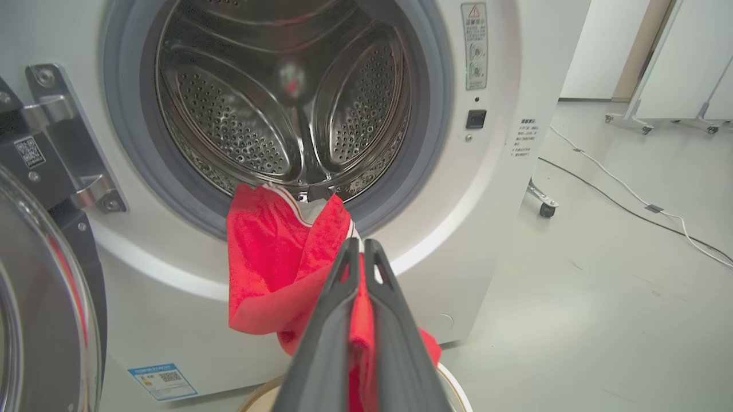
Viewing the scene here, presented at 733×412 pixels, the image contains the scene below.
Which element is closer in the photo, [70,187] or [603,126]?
[70,187]

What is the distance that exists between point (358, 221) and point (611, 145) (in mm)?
2146

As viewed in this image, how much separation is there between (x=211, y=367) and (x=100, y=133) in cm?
34.8

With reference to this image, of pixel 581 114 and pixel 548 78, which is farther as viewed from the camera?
pixel 581 114

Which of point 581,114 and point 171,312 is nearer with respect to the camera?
point 171,312

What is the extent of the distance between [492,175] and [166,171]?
358 mm

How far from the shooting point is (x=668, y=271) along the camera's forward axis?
0.785m

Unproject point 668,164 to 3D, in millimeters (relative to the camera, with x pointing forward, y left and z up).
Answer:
(1516, -1733, 323)

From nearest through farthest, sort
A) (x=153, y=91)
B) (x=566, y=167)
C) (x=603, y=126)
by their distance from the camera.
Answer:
(x=153, y=91) < (x=566, y=167) < (x=603, y=126)

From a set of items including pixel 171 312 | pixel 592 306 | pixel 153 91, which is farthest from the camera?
pixel 592 306

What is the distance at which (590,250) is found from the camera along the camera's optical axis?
858 mm

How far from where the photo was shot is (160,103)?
0.266m

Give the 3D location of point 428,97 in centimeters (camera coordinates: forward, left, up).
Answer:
(28.8, -6.6, 12.8)

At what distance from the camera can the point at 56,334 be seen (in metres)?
0.188

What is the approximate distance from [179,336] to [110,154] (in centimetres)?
24.5

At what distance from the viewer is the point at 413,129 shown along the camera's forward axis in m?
0.324

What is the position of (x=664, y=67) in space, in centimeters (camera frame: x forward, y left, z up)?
(187.0, -215.1, 110.7)

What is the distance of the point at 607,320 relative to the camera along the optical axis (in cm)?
64.1

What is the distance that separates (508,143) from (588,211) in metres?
1.013

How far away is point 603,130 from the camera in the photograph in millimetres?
1997

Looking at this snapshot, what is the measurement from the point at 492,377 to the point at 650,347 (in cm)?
39.0

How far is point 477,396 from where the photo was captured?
49.6 centimetres

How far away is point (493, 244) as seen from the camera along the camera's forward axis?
16.14 inches
